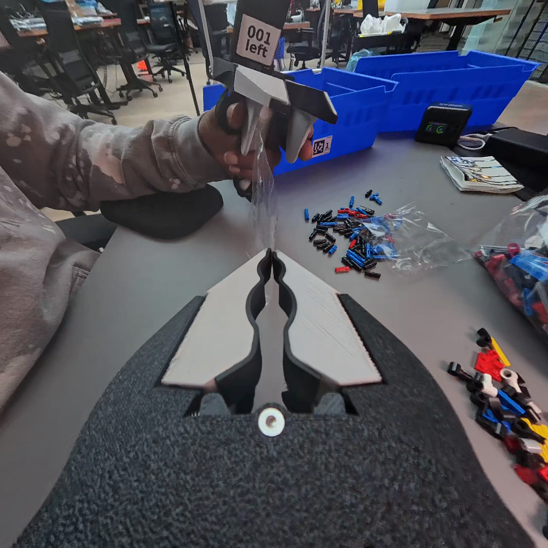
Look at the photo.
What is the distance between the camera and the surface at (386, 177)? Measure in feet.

1.3 ft.

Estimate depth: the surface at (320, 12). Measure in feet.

8.5 ft.

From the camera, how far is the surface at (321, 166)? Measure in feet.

1.4 ft.

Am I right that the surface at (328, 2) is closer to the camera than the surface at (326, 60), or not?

Yes.

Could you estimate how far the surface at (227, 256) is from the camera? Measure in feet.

0.9 ft.

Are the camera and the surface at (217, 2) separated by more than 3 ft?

Yes.

